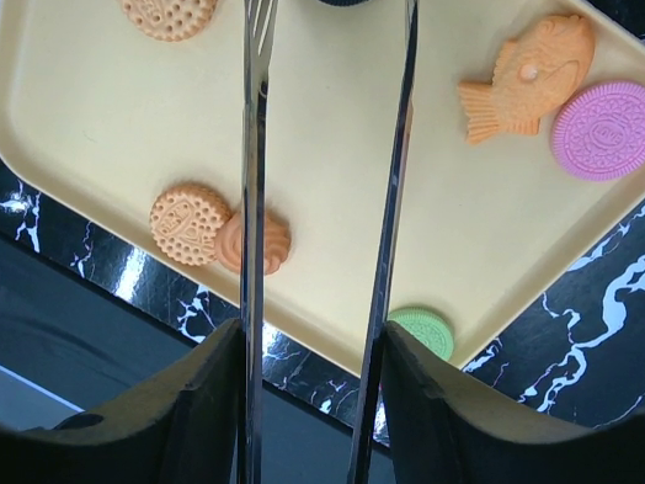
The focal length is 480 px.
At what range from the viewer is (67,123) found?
0.885ft

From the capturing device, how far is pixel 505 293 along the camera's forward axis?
268mm

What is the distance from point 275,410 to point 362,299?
12.1cm

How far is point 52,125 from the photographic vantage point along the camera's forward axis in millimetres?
272

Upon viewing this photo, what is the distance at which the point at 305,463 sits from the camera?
36.5 cm

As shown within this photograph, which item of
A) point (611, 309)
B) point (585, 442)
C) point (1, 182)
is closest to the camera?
point (585, 442)

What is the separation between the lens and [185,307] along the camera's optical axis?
31.9 cm

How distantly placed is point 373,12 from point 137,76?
123 mm

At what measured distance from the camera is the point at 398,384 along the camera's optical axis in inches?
4.49

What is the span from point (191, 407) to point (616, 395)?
0.30 meters

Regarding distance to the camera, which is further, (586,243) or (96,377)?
(96,377)

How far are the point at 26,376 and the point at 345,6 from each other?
0.36 meters

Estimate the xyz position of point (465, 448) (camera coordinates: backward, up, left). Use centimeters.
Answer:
(-6.3, -2.8, -1.9)

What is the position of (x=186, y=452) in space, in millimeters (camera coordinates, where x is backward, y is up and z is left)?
(-79, -36, 23)

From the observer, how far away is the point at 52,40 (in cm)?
24.9

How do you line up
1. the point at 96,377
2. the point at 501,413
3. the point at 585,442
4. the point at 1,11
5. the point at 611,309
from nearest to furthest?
1. the point at 585,442
2. the point at 501,413
3. the point at 1,11
4. the point at 611,309
5. the point at 96,377

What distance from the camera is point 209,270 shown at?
292 mm

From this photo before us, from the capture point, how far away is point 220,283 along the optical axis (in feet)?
0.96

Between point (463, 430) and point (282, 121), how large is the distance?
0.674ft

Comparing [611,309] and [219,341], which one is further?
[611,309]

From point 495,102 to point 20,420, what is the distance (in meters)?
0.45

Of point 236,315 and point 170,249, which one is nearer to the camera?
point 170,249

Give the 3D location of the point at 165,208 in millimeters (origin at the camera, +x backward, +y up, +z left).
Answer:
(-270, 18, 88)
